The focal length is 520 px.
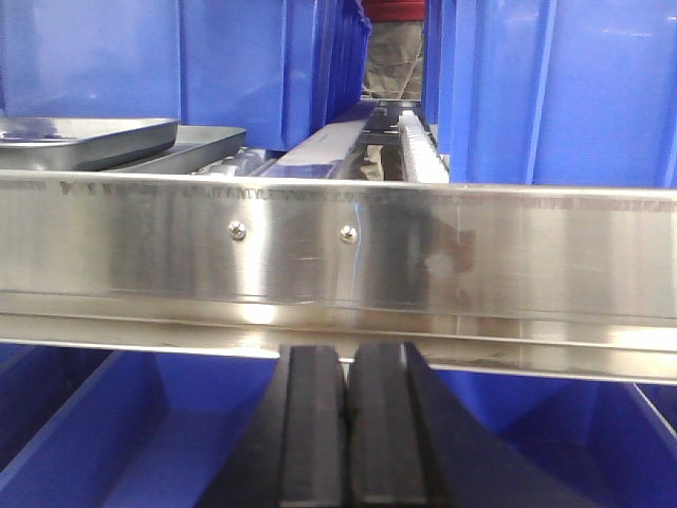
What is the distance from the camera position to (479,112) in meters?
0.27

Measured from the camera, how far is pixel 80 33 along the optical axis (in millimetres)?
502

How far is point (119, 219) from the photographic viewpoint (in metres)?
0.26

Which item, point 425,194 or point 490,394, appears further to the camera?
point 490,394

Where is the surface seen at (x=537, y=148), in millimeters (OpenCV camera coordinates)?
(103, -46, 271)

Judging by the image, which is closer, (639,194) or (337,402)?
(337,402)

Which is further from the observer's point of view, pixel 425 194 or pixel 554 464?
pixel 554 464

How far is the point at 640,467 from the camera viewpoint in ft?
2.45

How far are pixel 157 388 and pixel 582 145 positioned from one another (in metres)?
0.82

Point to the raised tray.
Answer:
[86, 139]

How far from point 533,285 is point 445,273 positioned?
0.135 ft

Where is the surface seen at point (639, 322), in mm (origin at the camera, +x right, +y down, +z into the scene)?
(143, 41, 251)

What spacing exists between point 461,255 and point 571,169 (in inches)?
3.13

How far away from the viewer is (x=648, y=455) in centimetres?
72.8

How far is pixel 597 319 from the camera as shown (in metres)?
0.25

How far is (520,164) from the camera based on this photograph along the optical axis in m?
0.28

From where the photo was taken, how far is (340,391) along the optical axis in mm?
95

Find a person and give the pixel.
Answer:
(394,54)

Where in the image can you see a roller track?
(423, 148)

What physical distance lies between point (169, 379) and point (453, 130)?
2.566 ft
